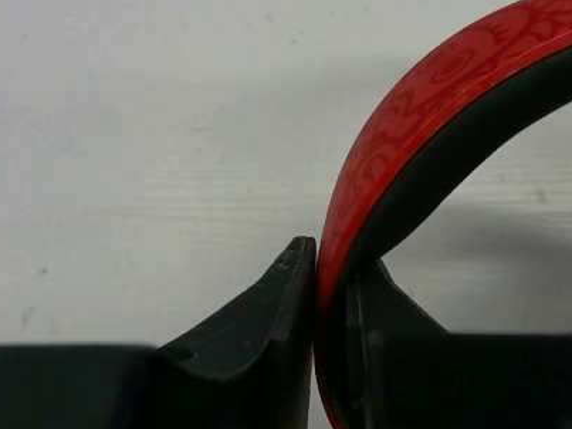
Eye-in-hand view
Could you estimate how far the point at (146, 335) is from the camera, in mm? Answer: 265 mm from the camera.
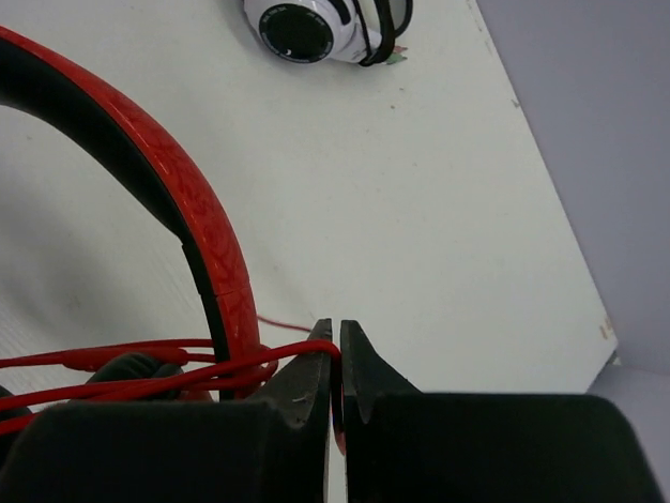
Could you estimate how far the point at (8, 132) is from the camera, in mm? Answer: 311 mm from the camera.
